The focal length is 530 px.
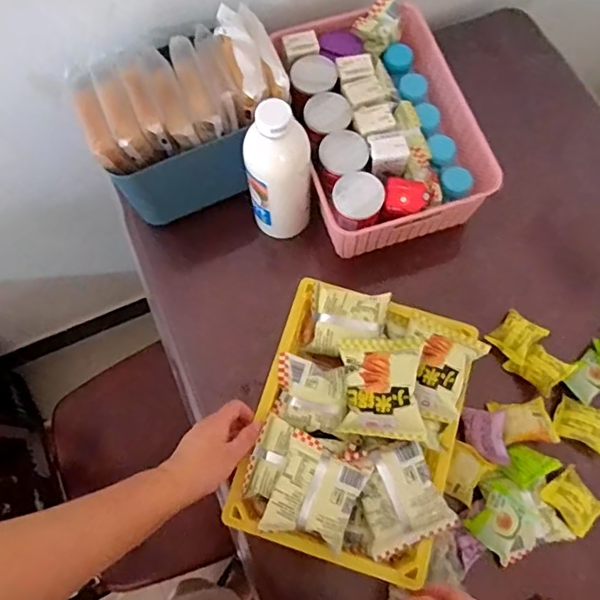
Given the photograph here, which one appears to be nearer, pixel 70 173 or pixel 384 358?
pixel 384 358

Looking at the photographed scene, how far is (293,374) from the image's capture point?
617 millimetres

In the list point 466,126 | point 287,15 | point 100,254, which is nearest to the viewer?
point 466,126

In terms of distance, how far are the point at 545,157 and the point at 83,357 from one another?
125.5 centimetres

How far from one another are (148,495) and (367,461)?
22.7 centimetres

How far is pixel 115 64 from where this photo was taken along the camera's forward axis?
26.21 inches

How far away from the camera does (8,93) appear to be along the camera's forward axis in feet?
2.888

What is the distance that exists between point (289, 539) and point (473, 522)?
0.722 ft

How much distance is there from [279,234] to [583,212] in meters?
0.517

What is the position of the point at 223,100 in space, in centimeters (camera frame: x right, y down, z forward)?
(-9.1, -23.8, 63.6)

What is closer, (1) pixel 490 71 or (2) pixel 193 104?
(2) pixel 193 104

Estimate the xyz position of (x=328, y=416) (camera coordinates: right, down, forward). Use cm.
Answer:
(3.2, 13.0, 59.5)

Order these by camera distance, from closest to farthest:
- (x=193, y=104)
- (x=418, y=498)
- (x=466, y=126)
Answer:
(x=418, y=498), (x=193, y=104), (x=466, y=126)

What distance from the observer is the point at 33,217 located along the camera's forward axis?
1130 millimetres

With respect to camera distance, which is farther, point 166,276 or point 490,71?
point 490,71

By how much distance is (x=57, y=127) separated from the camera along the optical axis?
3.256ft

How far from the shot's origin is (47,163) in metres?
1.039

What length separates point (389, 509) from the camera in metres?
0.555

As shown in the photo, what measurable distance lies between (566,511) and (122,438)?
786 mm

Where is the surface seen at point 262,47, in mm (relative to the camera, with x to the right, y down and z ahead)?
(-46, -310, 653)

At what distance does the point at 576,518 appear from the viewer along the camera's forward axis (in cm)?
63.2

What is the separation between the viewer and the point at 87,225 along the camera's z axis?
1.210 m

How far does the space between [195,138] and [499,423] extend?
1.683 feet
